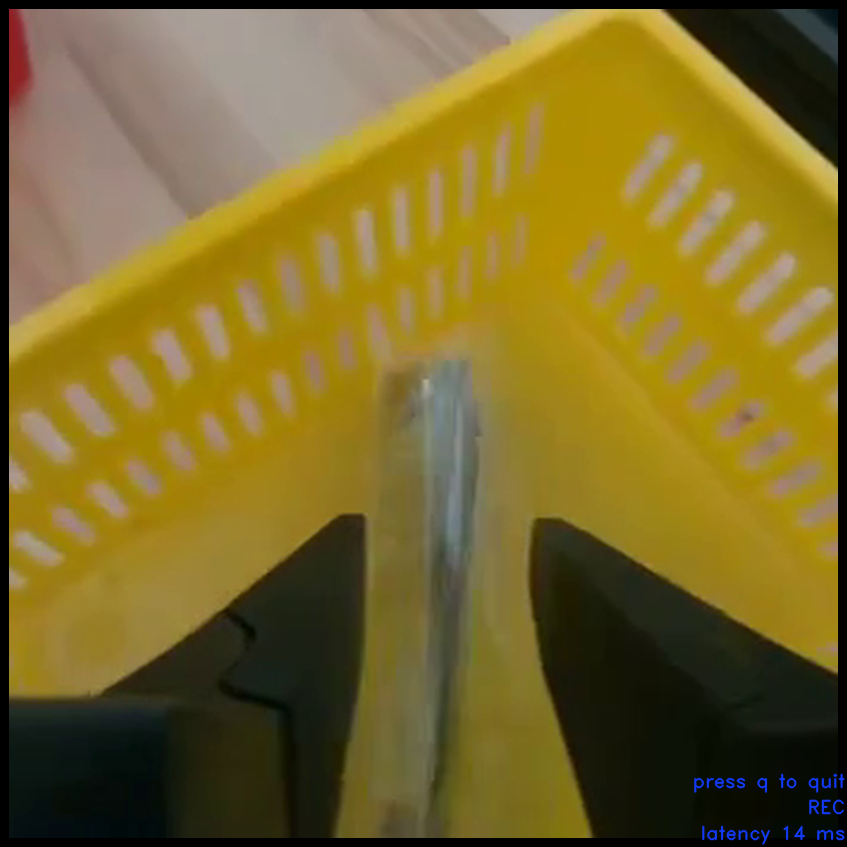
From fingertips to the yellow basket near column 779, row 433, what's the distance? ~0.064 meters.
